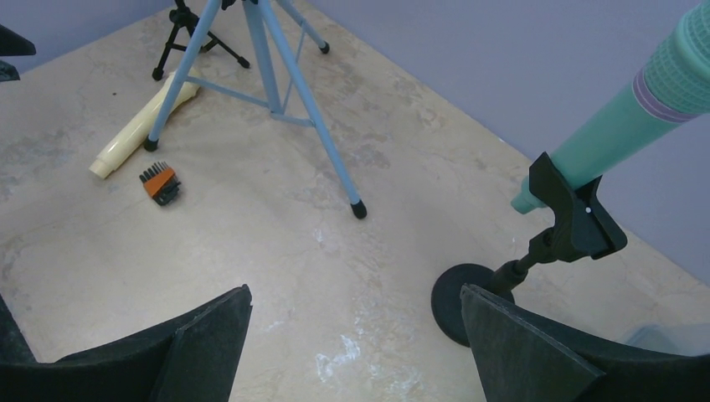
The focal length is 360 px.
<question>The mint-green microphone near (664, 98): left or right of the hand?</question>
<answer>right</answer>
<question>what's the forward distance to the mint-green microphone near (664, 98) from the fingertips along the tool axis
Use centimetres.</question>
<answer>roughly 7.2 centimetres</answer>
